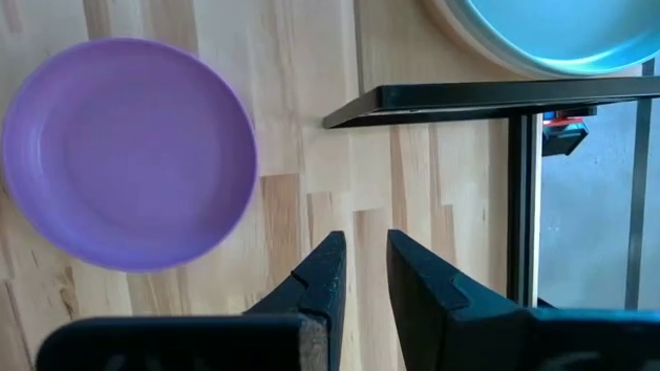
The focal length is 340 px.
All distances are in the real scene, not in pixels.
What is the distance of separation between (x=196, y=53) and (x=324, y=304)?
309mm

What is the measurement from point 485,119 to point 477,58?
0.196 metres

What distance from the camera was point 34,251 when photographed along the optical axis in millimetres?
304

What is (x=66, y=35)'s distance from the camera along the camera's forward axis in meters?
0.288

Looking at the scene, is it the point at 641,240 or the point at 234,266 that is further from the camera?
the point at 641,240

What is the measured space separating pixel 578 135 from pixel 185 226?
1036 mm

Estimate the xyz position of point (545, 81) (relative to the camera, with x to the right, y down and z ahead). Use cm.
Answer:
(11.5, -5.6, 17.8)

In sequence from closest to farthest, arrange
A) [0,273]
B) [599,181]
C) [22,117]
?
[22,117] → [0,273] → [599,181]

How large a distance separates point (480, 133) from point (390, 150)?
4.16 inches

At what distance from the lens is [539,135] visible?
1.233 ft

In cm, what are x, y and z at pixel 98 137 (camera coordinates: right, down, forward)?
(-20.3, -4.2, 29.9)

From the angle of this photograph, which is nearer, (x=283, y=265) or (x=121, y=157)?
(x=121, y=157)

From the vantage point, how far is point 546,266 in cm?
146.6

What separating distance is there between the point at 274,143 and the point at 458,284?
0.926 ft

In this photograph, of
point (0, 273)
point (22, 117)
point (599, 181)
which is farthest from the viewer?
point (599, 181)

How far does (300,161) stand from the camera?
0.340 metres

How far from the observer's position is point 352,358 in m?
0.379

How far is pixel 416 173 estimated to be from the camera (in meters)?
0.364

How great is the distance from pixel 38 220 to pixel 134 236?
0.072 metres

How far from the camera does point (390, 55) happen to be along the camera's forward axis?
193 millimetres

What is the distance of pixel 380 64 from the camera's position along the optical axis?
0.193 metres

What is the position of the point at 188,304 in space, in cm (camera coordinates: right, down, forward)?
(-14.0, 11.8, 33.7)
